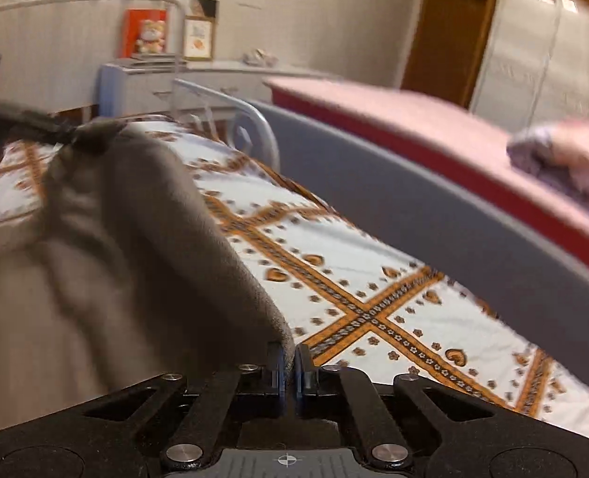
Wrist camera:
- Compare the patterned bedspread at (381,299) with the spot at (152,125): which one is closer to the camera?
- the patterned bedspread at (381,299)
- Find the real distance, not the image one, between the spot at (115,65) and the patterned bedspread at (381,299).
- 1.96 m
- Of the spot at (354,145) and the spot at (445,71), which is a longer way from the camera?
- the spot at (445,71)
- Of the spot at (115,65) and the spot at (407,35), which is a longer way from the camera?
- the spot at (407,35)
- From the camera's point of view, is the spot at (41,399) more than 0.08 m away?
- yes
